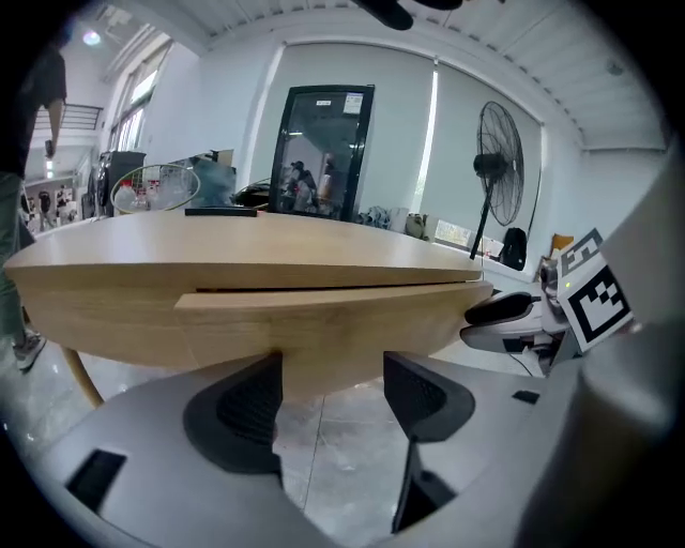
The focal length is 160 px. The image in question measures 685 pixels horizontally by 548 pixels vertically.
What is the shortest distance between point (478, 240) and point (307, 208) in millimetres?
1112

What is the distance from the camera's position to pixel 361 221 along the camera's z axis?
1.401 meters

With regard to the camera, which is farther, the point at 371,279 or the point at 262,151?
the point at 262,151

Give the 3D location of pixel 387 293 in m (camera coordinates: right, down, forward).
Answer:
(0.030, 0.012, 0.099)

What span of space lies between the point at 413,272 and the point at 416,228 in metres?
1.389

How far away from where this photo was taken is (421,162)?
1301mm

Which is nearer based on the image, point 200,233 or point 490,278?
point 200,233

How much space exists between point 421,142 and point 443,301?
6.045 feet

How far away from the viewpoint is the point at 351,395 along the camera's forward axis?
42.7 cm

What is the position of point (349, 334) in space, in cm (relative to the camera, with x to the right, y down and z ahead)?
(0.6, 3.8, 9.7)

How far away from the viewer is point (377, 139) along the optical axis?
1.260m

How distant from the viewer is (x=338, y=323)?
0.091 metres

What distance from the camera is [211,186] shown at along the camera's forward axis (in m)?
1.011

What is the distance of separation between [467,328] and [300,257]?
0.208 m

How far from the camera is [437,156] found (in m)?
1.258

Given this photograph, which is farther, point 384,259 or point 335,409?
point 335,409

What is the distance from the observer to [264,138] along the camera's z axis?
126.6 centimetres

